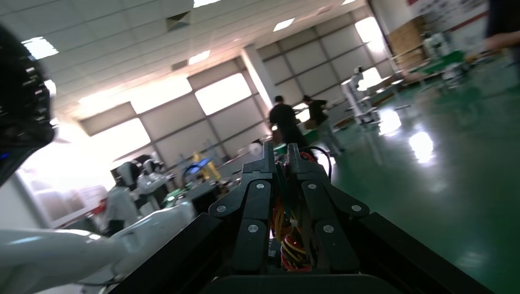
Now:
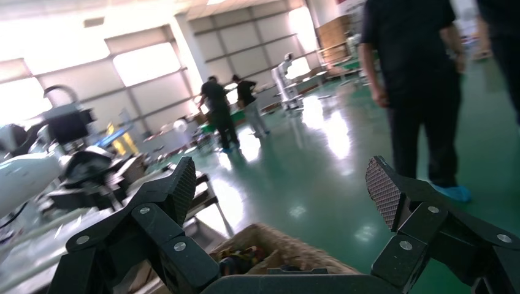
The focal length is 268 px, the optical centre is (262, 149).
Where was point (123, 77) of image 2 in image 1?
[203, 108]
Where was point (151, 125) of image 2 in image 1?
[229, 149]
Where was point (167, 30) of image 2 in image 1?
[238, 61]
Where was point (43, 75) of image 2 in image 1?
[144, 114]
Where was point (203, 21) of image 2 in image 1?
[269, 47]
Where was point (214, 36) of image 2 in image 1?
[281, 60]
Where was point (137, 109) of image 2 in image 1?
[217, 136]
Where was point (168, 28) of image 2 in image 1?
[239, 59]
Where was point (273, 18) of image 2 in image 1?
[338, 32]
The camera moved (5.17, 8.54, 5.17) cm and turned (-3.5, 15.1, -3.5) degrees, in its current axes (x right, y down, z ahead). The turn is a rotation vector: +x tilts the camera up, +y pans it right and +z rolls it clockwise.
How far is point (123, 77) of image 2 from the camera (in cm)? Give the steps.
Match in image 1: (203, 108)
Lens distortion: small
With the camera's turn undone = (203, 108) rotated by (3.5, -15.1, 3.5) degrees = (125, 80)
Disparity in y = 80 - 77 = 3 px, too small to triangulate
Depth by eye ≈ 670.6 cm
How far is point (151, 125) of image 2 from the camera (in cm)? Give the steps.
Match in image 1: (229, 149)
Lens distortion: small
With the camera's turn undone = (229, 149) rotated by (3.5, -15.1, 3.5) degrees = (154, 127)
Disparity in x = 154 - 151 = 3 px, too small to triangulate
Depth by eye ≈ 712.9 cm
